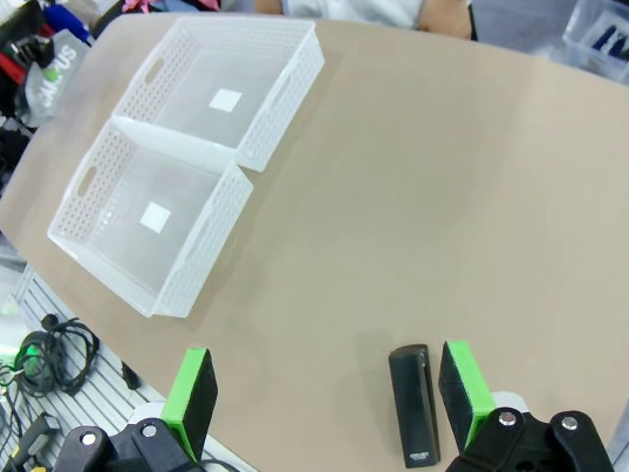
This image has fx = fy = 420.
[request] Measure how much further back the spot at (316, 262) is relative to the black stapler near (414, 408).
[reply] approx. 12.9 centimetres
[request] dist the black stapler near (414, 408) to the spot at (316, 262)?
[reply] approx. 19.8 centimetres
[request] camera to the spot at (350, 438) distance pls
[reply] approx. 40.2 centimetres
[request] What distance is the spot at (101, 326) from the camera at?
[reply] approx. 57.1 centimetres
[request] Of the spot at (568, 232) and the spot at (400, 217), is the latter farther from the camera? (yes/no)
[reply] yes
